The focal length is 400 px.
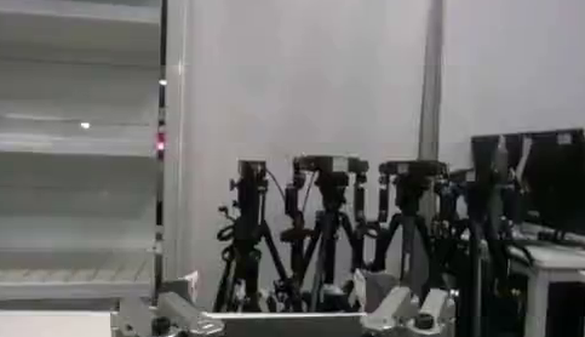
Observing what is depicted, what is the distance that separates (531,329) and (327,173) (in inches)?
32.46

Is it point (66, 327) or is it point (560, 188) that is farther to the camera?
point (560, 188)

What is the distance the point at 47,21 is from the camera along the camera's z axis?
43.45 inches

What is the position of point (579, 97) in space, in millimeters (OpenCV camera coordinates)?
(1383, -337, 2031)

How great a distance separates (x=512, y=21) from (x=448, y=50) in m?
0.355

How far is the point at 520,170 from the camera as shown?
5.144ft

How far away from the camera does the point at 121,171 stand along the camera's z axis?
134.9 cm

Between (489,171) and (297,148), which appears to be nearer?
(489,171)

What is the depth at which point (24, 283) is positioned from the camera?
963 mm

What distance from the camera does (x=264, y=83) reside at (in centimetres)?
168.9

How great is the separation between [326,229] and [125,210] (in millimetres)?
692

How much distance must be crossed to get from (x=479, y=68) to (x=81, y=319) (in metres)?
1.904

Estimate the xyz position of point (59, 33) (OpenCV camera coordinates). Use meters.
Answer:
(-0.706, -0.409, 1.202)

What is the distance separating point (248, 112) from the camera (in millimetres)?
1666

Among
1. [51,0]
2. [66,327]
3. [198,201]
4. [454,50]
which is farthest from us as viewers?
[454,50]

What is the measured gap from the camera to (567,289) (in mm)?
1524

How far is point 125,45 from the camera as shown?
1310 millimetres

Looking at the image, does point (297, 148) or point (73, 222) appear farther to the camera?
point (297, 148)

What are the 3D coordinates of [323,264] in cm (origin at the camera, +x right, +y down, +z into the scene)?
(9.6, 30.0, 124.0)

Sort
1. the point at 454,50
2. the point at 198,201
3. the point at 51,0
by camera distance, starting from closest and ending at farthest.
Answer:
the point at 51,0 < the point at 198,201 < the point at 454,50

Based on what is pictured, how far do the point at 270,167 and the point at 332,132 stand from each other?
1.021 feet

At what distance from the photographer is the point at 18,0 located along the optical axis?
104.9cm

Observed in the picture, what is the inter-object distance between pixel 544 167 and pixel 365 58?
0.818 m
